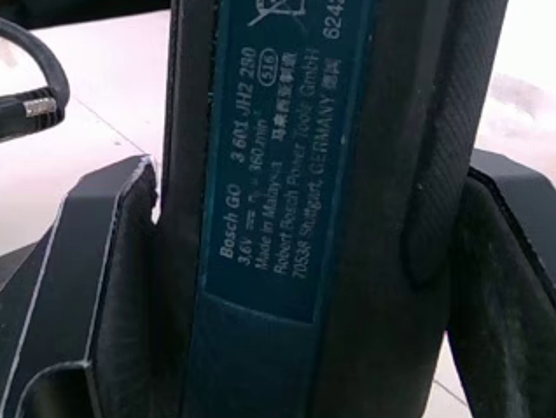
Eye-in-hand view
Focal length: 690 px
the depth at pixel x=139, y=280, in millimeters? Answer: 77
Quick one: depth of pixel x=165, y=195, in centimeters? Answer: 7.7
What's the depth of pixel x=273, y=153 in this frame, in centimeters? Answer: 6.8
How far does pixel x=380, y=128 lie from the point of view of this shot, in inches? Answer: 2.6
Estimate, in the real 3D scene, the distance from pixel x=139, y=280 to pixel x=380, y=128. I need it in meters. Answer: 0.032
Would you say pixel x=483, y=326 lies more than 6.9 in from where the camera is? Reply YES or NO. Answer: NO.
